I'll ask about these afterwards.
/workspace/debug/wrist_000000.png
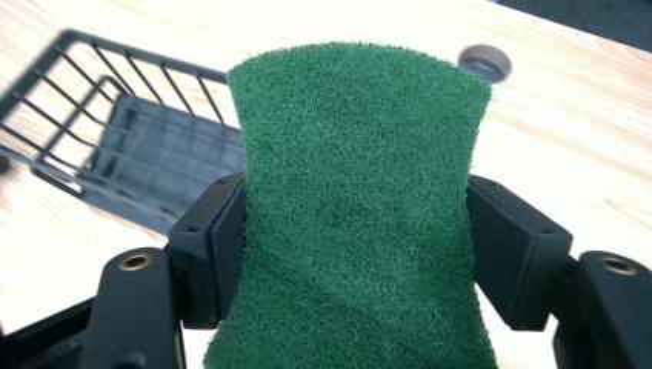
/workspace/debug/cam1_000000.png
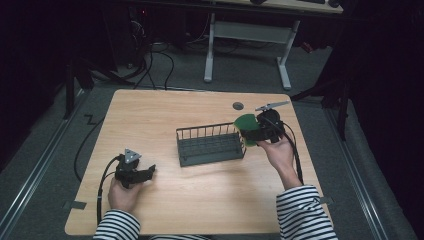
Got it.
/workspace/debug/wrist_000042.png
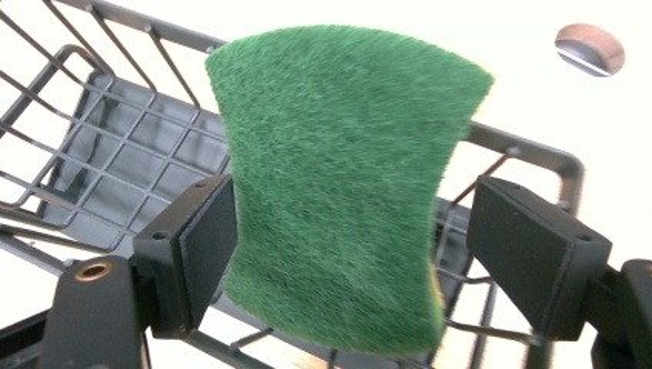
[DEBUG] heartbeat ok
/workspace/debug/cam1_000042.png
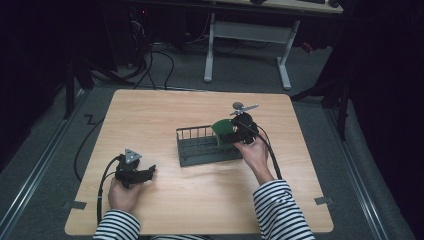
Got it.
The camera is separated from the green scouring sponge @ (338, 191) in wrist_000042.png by 9.4 cm.
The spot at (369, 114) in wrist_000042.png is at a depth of 8.6 cm.
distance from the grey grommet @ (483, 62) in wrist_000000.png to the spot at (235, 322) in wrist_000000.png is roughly 34.7 cm
